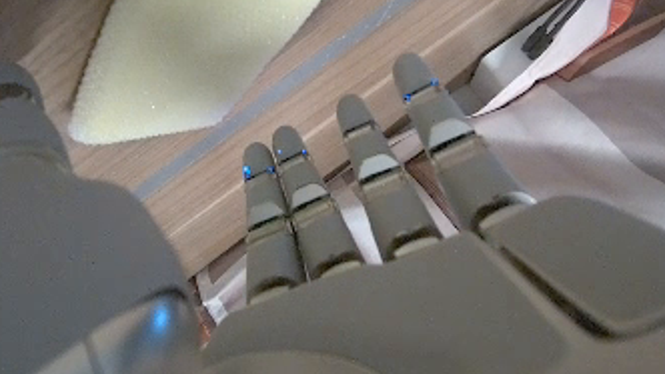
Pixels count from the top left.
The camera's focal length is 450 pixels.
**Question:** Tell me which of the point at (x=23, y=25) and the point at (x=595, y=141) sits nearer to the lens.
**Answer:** point at (x=23, y=25)

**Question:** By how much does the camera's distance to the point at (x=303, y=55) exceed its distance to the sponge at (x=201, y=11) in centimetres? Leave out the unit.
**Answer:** 9.5

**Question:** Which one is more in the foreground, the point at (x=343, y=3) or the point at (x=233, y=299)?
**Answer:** point at (x=343, y=3)

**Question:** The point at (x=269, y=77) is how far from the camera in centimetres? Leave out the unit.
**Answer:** 23.3

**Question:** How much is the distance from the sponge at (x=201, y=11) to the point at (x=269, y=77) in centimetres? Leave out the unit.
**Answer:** 9.5

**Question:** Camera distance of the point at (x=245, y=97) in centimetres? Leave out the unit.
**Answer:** 23.6

